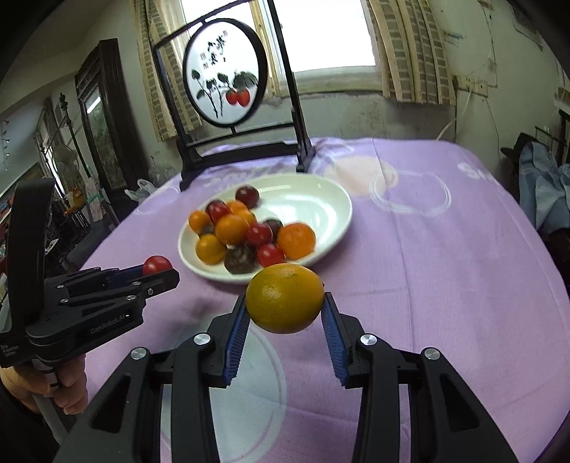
1. Would the purple cloth at [440, 261] get closer to the centre if the camera's view shifted left?
no
2. Were the two exactly the same model, which would appear tinier in this gripper's view, the yellow-green fruit at [285, 295] or the red tomato at [270, 254]?
the red tomato
3. A robot ignoring depth compares the image sizes of the yellow-green fruit at [285, 295] and the red tomato at [270, 254]. Would it underestimate or overestimate the true size of the red tomato at [270, 254] relative to the yellow-green fruit at [285, 295]?
underestimate
